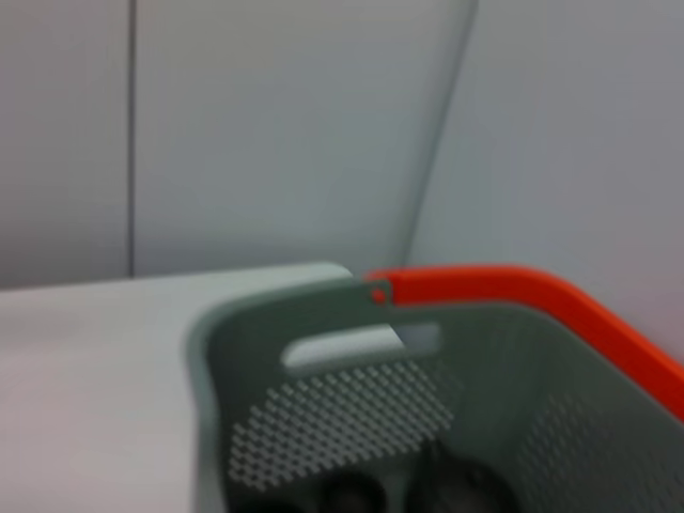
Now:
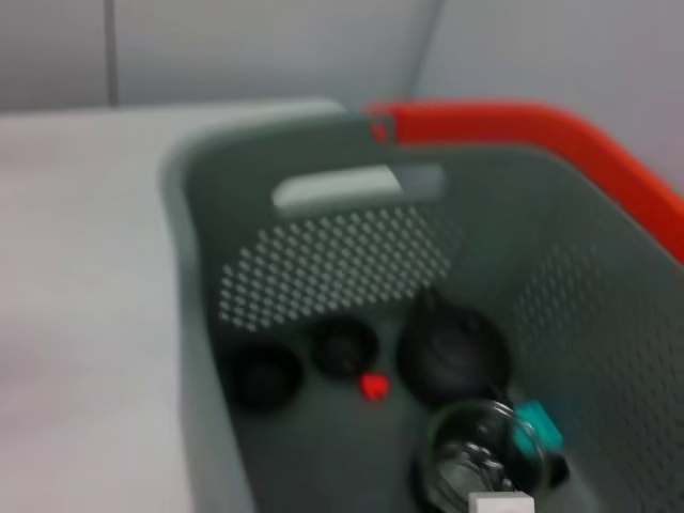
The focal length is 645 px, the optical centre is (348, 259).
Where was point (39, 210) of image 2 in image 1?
[58, 376]
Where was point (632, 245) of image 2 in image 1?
[620, 392]
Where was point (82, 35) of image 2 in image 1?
[106, 214]
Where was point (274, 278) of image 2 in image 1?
[282, 435]
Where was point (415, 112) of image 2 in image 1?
[409, 276]
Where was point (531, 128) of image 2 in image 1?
[516, 286]
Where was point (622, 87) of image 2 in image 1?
[596, 246]
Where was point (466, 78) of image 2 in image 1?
[455, 239]
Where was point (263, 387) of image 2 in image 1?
out of view
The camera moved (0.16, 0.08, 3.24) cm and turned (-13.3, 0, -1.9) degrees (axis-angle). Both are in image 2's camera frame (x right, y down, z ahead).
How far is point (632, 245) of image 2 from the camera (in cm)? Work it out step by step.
In image 1: (620, 392)
Lens distortion: small
With the camera's turn undone = (620, 392) rotated by (13.3, 0, 1.9) degrees = (612, 249)
Shift in x = 612 − 632 = -20 px
Pixels from centre = 612 − 348 = 264 px
Depth = (focal length × move right − pixels from centre × move ahead) ÷ shift = (645 × 0.16 − 264 × 3.24) ÷ (-20) = (103.2 − 855.36) ÷ (-20) = -752.16 ÷ (-20) = 37.6 cm
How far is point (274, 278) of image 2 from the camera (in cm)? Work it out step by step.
In image 1: (282, 435)
Lens distortion: small
With the camera's turn undone = (282, 435) rotated by (13.3, 0, 1.9) degrees = (281, 279)
Shift in x = 281 − 274 = 7 px, too small to triangulate
Depth ≈ 40.3 cm
